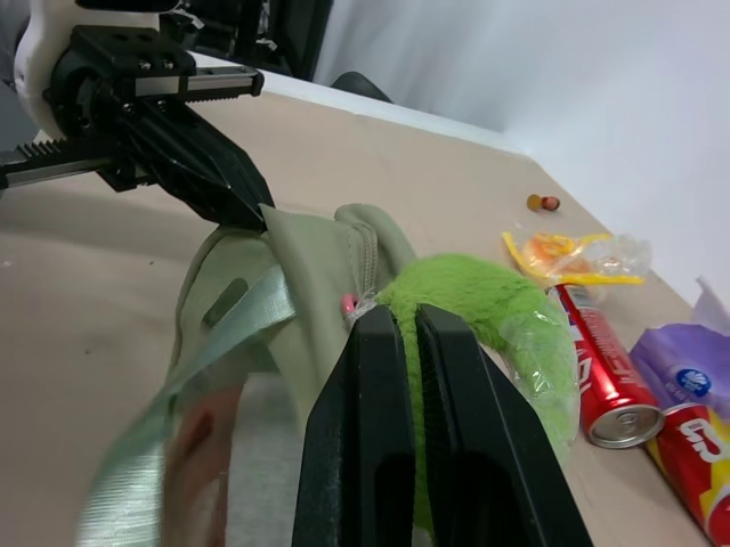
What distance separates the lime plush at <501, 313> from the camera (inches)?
4.5 inches
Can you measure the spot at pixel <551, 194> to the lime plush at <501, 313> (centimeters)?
73.4 centimeters
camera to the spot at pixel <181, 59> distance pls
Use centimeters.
18.8 centimeters
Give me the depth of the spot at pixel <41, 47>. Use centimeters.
17.1 centimeters
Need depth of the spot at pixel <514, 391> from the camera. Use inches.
2.8 inches
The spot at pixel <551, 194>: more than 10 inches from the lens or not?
Yes
